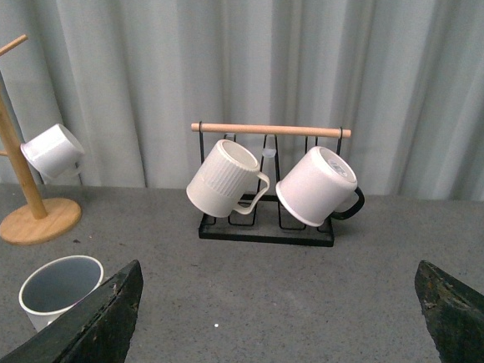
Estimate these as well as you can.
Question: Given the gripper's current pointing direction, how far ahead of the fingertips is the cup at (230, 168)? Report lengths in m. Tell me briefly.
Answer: The approach-axis offset between the TCP and the cup at (230, 168) is 0.350 meters.

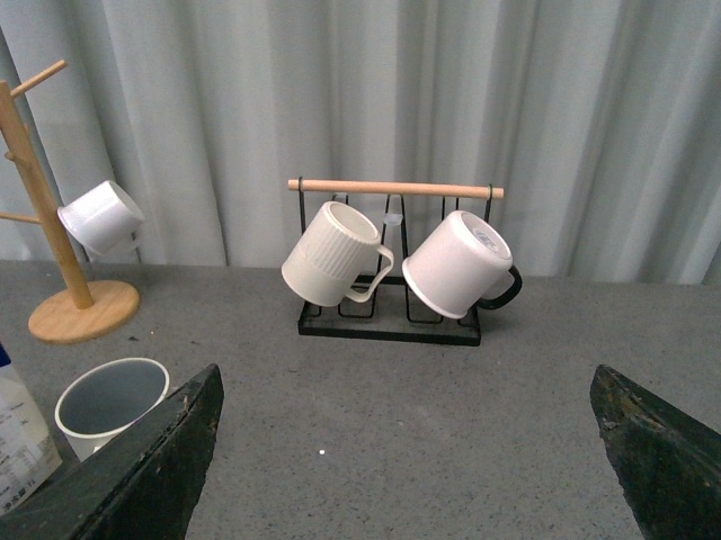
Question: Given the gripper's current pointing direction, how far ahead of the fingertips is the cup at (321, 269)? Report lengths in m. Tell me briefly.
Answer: The approach-axis offset between the TCP and the cup at (321, 269) is 0.350 meters.

